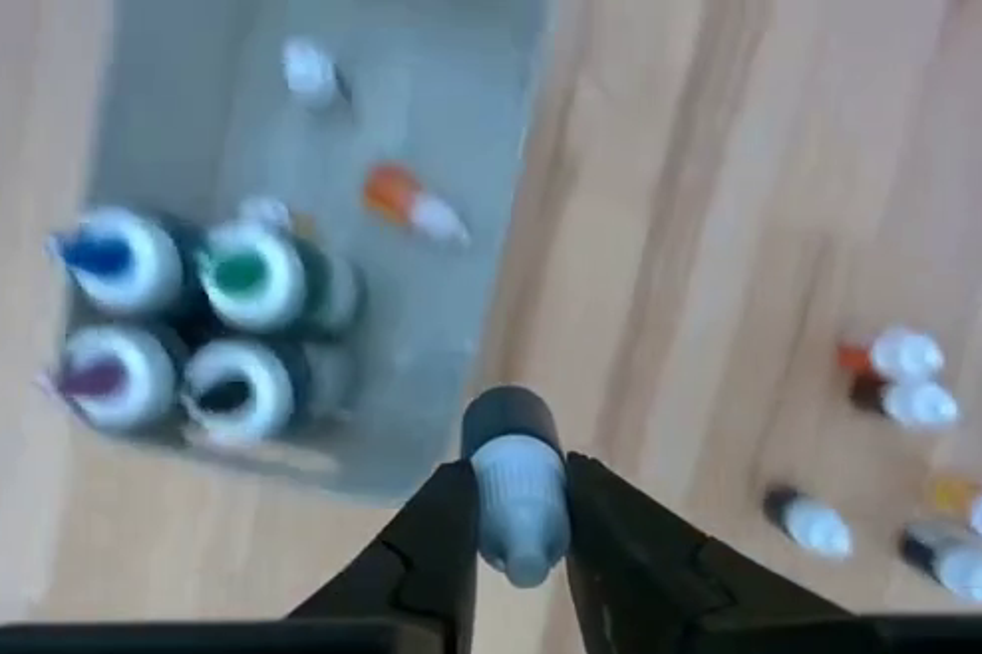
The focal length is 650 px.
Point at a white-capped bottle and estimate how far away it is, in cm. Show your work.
Pixel: (263, 388)
Endpoints: (267, 344), (267, 438)
Span in pixels = 438 − 344 = 94 px
Actual span ≈ 2.7 cm
Depth = focal length × actual span ÷ span in pixels = 650 × 2.7 ÷ 94 = 18.7 cm
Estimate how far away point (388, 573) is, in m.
0.067
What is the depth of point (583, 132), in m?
0.264
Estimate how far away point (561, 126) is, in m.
0.264
